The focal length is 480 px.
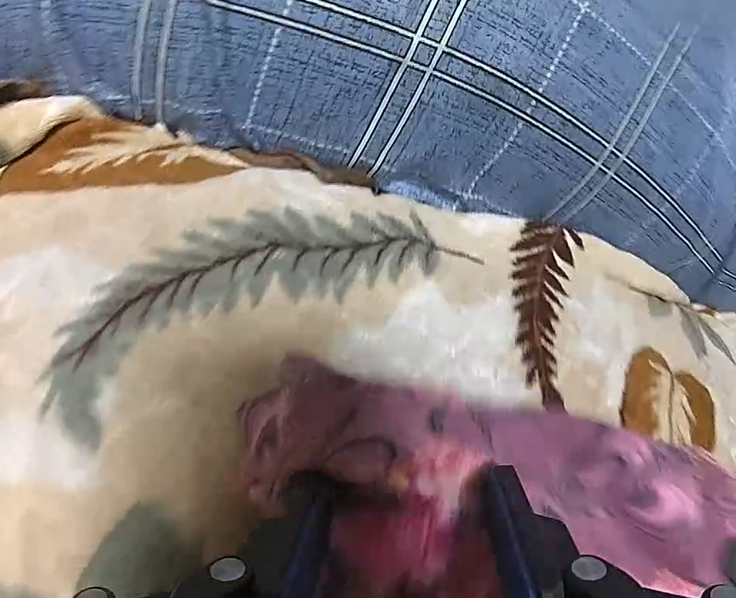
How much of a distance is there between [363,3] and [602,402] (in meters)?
0.29

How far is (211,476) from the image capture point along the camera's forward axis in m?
0.16

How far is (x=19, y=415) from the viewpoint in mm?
134

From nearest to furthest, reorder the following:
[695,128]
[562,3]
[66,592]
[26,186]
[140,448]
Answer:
1. [66,592]
2. [140,448]
3. [26,186]
4. [562,3]
5. [695,128]

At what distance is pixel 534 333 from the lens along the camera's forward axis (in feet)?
0.95

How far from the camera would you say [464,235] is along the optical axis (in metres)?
0.30

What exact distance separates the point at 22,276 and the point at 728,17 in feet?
1.53

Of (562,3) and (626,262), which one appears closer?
(562,3)

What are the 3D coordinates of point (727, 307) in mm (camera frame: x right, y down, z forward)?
(413, -3, 434)

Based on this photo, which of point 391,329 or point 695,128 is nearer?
point 391,329

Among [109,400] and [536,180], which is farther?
[536,180]

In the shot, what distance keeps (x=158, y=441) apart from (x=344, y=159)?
198 mm

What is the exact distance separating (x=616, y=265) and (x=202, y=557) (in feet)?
1.24

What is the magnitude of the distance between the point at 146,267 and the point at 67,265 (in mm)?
37

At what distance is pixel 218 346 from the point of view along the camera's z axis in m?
0.18

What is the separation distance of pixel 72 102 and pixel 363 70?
0.17 m

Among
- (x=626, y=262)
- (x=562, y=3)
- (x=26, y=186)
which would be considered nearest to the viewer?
(x=26, y=186)

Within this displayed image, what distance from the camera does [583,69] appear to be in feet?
0.86

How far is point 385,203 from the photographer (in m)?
0.28

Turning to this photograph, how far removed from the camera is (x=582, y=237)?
35.2 cm

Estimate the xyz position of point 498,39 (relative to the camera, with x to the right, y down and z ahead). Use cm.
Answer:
(7.3, -15.8, 24.7)

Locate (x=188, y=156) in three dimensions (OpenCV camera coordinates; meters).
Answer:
(-0.099, -0.080, 0.241)

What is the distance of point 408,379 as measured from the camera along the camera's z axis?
221 millimetres
